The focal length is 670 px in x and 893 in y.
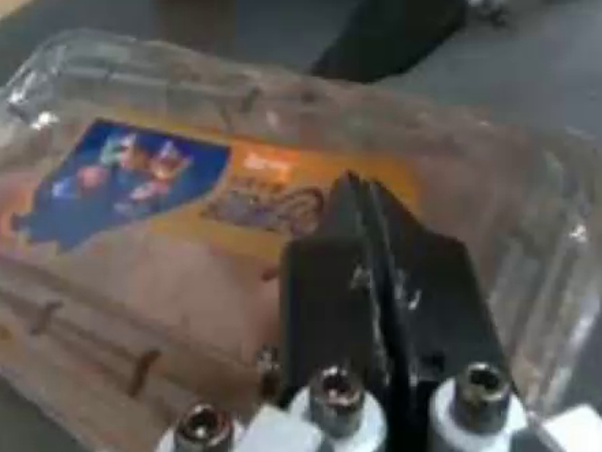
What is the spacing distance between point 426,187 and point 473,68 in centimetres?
12.7

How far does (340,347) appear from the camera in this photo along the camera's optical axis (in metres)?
0.101

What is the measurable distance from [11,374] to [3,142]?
83 mm

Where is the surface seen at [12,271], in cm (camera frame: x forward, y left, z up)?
(17.7, 7.7, -0.9)

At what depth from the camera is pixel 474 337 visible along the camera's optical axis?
10.4cm

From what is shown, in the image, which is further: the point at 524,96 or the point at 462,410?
the point at 524,96

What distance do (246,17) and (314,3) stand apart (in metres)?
0.037

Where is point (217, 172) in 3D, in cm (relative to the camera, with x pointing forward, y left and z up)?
(19.2, 2.4, 1.2)

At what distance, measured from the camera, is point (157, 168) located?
19.9cm

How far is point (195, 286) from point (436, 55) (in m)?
0.175

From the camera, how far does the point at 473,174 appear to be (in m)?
0.170

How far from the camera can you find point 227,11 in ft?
1.217

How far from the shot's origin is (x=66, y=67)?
0.244 m

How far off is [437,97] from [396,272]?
0.166m

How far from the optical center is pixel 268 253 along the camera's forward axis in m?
0.166

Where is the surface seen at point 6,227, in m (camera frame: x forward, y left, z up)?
(0.193, 0.086, 0.000)

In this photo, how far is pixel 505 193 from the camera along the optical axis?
0.540ft

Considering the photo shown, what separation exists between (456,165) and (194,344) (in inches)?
2.98

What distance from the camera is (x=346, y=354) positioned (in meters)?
0.100
